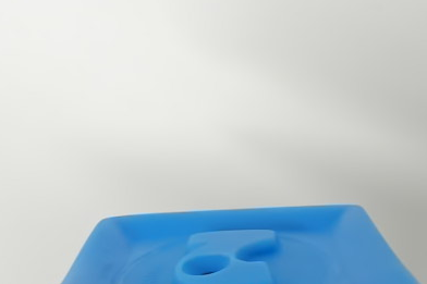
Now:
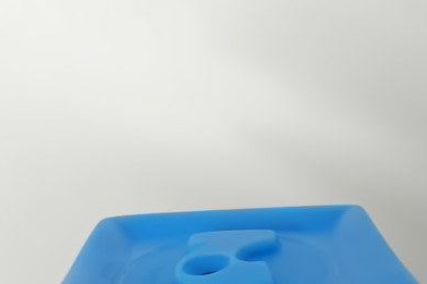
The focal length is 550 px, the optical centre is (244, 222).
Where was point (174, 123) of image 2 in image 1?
[291, 121]
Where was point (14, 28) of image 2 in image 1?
[128, 35]
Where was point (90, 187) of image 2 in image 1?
[206, 193]
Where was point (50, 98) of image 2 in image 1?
[165, 104]
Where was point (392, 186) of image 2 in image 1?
out of view
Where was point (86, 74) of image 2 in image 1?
[201, 77]
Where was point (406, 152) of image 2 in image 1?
out of view
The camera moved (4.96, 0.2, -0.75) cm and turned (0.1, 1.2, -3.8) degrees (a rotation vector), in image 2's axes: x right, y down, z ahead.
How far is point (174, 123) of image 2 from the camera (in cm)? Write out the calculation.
Same point in image 1: (291, 121)
Lens distortion: small
Without the rotation = (291, 121) rotated by (-0.1, -1.2, 3.8) degrees = (286, 125)
Parallax in x = 286 − 174 = 112 px
Pixels from centre = 286 − 244 = 42 px
Depth = (focal length × move right − pixels from centre × move ahead) / parallax = (550 × 4.96 − 42 × (-0.75)) / 112 = (2728 − (-31.5)) / 112 = 2759.5 / 112 = 24.6 cm
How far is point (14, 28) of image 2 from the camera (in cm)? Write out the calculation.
Same point in image 1: (128, 35)
Lens distortion: small
Without the rotation = (128, 35) rotated by (-0.1, -1.2, 3.8) degrees = (129, 28)
Parallax in x = 129 − 14 = 115 px
Pixels from centre = 129 − 244 = -115 px
Depth = (focal length × move right − pixels from centre × move ahead) / parallax = (550 × 4.96 − (-115) × (-0.75)) / 115 = (2728 − 86.25) / 115 = 2641.75 / 115 = 23.0 cm
